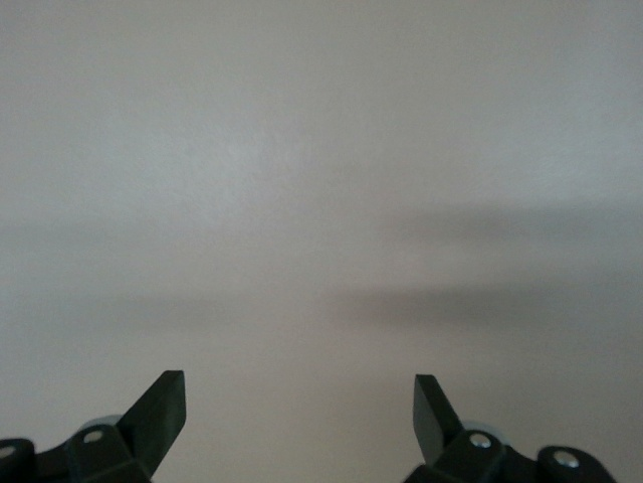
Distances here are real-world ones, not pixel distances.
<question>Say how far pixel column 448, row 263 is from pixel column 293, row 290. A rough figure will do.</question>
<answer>roughly 147 mm</answer>
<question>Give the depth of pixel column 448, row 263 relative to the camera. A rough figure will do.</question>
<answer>roughly 360 mm</answer>
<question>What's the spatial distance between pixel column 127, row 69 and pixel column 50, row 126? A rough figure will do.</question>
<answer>roughly 91 mm</answer>
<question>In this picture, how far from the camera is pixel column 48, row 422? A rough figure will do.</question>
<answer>roughly 407 mm</answer>
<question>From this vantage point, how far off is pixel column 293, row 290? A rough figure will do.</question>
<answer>roughly 371 mm</answer>
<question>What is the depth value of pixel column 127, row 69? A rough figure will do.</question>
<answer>roughly 349 mm</answer>
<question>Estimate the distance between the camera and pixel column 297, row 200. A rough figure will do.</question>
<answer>roughly 361 mm</answer>
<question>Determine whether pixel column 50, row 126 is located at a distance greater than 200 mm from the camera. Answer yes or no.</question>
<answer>yes</answer>
